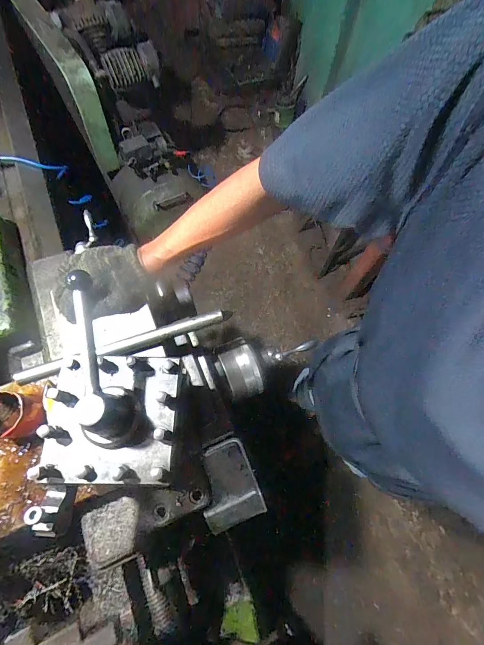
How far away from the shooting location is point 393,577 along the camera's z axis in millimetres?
1180

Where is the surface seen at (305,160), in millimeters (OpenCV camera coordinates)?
(62, -156, 307)

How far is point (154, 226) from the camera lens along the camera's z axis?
4.055 feet

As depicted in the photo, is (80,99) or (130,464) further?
(80,99)

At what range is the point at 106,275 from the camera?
1.501 ft

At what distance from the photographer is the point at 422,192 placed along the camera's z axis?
0.816 ft

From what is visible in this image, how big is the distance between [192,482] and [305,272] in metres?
1.225

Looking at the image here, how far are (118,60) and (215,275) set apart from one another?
853 mm

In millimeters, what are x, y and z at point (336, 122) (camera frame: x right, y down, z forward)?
(81, -172, 274)

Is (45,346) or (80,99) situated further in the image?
(80,99)

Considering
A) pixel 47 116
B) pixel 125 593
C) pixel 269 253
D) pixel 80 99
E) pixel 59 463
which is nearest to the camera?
pixel 59 463

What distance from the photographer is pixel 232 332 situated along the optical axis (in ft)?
4.749

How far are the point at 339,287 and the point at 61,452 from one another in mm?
1402

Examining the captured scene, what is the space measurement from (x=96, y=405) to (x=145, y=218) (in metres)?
1.048

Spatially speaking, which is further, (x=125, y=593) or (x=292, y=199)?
(x=125, y=593)

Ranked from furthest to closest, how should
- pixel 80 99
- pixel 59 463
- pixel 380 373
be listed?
1. pixel 80 99
2. pixel 380 373
3. pixel 59 463

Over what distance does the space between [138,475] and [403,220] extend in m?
0.365

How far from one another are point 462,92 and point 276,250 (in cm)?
144.4

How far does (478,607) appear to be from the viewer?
3.675 ft

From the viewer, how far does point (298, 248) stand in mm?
1621

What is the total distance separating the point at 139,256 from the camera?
19.23 inches

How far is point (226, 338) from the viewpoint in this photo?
1426 millimetres

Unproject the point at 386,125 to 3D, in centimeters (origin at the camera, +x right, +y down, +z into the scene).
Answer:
(10.5, -14.3, 23.1)
